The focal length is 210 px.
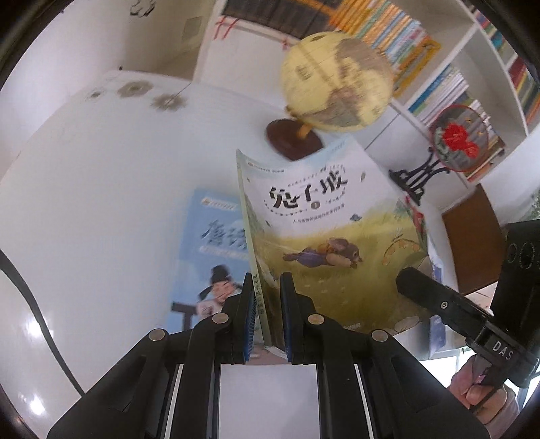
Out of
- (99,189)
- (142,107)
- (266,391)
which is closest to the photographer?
(266,391)

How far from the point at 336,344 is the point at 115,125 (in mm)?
422

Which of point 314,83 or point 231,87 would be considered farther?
point 231,87

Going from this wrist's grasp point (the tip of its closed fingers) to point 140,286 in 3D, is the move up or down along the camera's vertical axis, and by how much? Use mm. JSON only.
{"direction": "down", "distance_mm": 33}

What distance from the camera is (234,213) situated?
276mm

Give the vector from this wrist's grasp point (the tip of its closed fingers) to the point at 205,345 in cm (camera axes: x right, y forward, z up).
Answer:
(-2.2, -6.8, -0.8)

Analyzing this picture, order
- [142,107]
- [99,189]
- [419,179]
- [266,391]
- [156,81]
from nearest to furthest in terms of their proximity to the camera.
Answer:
[266,391], [99,189], [142,107], [156,81], [419,179]

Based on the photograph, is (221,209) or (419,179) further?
(419,179)

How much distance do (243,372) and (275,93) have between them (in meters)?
0.536

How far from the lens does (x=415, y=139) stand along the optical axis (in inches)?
17.40

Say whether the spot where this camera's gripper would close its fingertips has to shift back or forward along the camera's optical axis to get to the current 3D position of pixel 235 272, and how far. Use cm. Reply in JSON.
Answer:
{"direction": "forward", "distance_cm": 10.6}

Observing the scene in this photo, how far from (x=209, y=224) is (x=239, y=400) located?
8.65 inches

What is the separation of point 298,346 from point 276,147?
363mm

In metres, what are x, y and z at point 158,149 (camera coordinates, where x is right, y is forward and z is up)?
(-0.172, 0.280, 0.120)

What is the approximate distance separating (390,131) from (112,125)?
0.642 metres

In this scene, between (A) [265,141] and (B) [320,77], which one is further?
(A) [265,141]

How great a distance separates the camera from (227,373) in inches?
7.14

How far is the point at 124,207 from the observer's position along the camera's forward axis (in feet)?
0.724

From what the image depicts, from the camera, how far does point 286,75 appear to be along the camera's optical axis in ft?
0.844

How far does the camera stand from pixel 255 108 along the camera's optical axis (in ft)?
1.396

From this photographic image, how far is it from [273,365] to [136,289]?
0.585 feet

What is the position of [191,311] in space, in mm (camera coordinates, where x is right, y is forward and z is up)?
(-81, 196, -91)

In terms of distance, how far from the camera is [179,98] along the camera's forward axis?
1.162ft

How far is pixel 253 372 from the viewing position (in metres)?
0.192

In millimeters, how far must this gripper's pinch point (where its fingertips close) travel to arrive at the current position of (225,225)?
147

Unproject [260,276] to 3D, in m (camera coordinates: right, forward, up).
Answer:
(-0.004, 0.121, -0.030)

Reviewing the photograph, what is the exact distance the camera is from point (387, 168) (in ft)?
1.824
